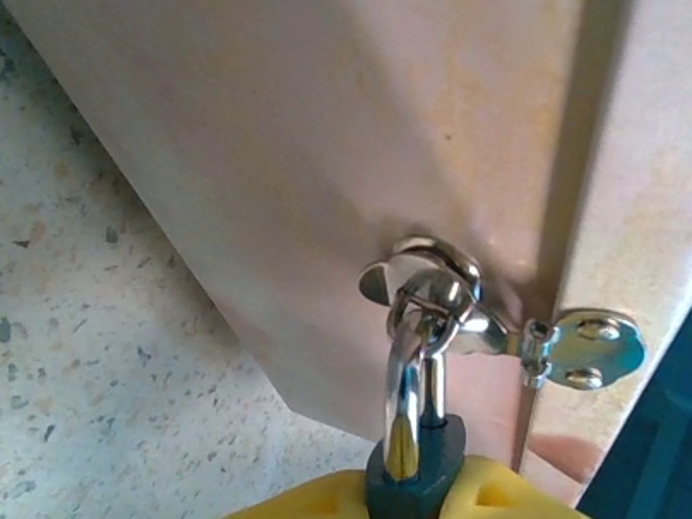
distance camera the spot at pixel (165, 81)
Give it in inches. 3.6
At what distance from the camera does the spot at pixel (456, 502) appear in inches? 3.0
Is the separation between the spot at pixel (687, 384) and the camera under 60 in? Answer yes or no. Yes
